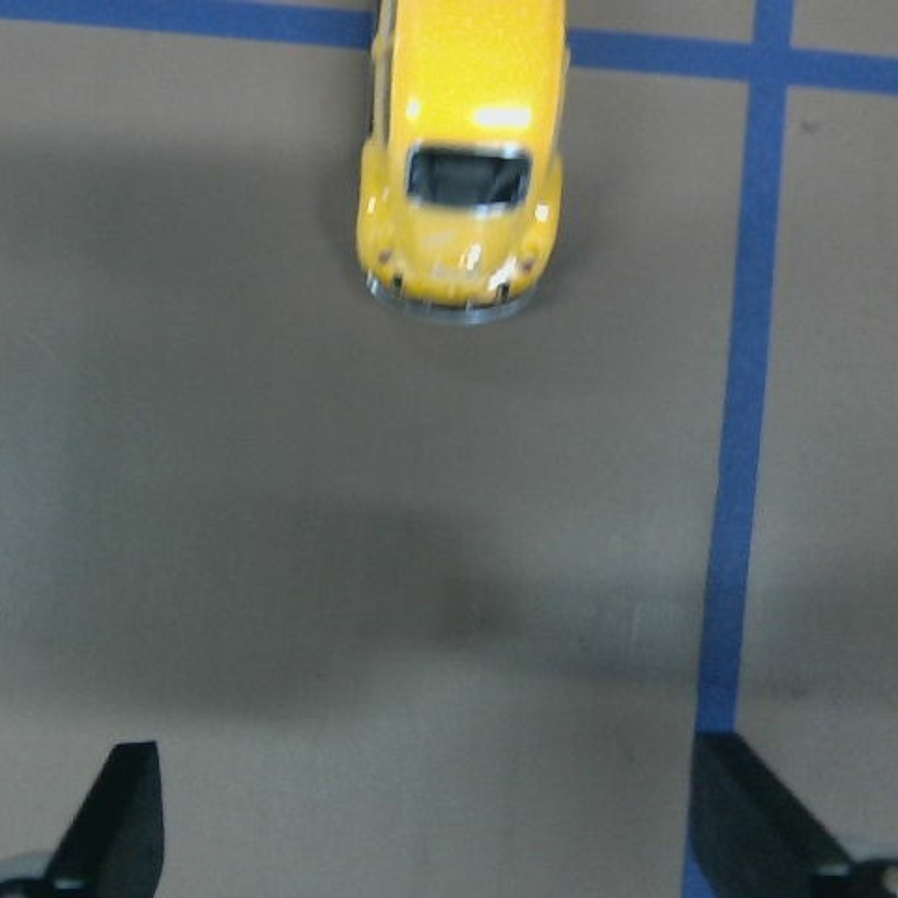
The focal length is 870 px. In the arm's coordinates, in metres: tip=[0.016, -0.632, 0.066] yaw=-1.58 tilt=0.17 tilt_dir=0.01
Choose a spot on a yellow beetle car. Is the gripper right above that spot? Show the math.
Yellow beetle car: pixel (461, 191)
Going straight down, the gripper lands at: (403, 690)
Offset right in the image ≈ 0.012 m
Offset up in the image ≈ 0.111 m
Image right, in the arm's axes = (cos(yaw), sin(yaw)) = (cos(-1.58), sin(-1.58)) = (-0.009, -1.000)
Image up, in the arm's axes = (-sin(yaw), cos(yaw)) = (1.000, -0.009)
Move = offset right × image right + offset up × image up = 0.012 × (-0.009, -1.000) + 0.111 × (1.000, -0.009) = (0.111, -0.013) m
Goal = tip + move = (0.016, -0.632) + (0.111, -0.013) = (0.127, -0.645) m
Length of the move = √(0.111² + (-0.013)²) = 0.112 m
Lined up (within 0.02 m)? 0.112 ≥ 0.02, so no
